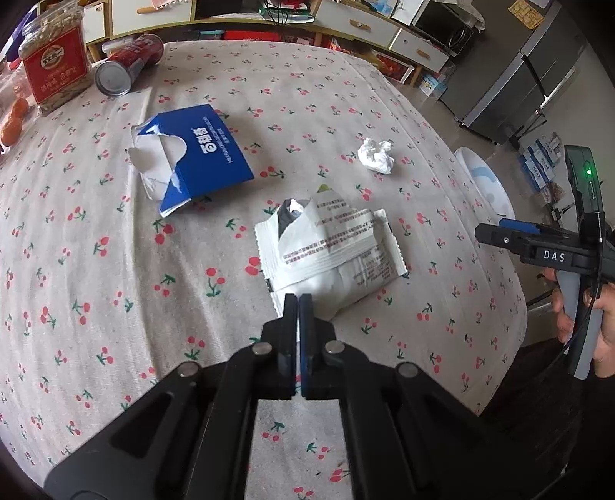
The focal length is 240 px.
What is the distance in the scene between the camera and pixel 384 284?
0.528ft

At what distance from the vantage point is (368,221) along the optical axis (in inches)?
5.74

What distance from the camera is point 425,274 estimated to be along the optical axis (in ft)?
0.574

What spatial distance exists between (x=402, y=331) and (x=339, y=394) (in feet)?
0.348

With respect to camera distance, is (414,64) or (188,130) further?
(414,64)

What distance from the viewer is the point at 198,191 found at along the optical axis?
0.131 meters

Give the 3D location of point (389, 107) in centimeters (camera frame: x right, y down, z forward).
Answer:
(13.1, -19.2, 28.2)

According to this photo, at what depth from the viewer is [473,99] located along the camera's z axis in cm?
105.7

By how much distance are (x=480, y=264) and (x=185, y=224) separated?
28.2 cm

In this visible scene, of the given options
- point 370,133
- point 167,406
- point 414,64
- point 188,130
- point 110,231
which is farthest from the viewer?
point 414,64

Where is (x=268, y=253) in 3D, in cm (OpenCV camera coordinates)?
(-1.6, 0.6, 13.3)

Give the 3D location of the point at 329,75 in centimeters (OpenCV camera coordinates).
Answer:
(4.5, -23.5, 27.4)

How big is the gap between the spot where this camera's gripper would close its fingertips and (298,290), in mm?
11

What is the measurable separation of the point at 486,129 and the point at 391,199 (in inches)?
74.93

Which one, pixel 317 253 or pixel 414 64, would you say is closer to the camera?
pixel 317 253

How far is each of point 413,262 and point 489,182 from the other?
0.417m

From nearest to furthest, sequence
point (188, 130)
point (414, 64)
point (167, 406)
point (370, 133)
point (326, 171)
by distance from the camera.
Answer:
point (167, 406) < point (188, 130) < point (326, 171) < point (370, 133) < point (414, 64)

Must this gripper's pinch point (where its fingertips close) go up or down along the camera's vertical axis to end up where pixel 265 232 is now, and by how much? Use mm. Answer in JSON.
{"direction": "up", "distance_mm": 40}

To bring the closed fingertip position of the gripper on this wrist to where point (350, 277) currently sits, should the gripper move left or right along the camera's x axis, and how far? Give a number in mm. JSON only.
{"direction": "right", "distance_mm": 31}

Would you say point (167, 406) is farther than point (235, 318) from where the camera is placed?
No

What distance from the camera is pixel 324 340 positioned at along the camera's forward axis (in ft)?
0.271

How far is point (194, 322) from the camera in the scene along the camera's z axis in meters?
0.117

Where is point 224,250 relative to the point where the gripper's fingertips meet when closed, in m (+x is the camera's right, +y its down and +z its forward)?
(-0.044, -0.029, 0.010)

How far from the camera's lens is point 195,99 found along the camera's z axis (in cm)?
19.0

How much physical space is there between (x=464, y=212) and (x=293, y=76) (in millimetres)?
271

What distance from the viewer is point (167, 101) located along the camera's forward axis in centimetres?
17.8

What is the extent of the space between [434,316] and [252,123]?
22.8 centimetres
